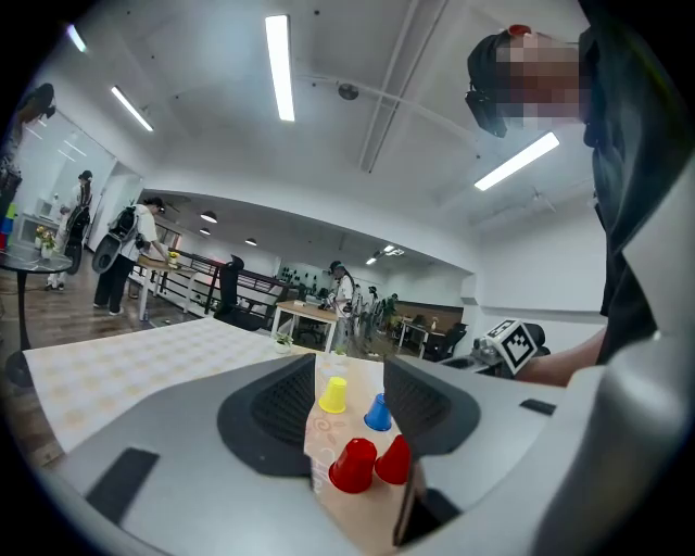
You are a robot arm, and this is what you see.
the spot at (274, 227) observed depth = 483.9 cm
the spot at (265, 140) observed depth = 253.1 cm
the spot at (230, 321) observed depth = 156.2 cm
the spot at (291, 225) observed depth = 489.6 cm
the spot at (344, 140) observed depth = 238.9 cm
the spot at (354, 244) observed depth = 515.6 cm
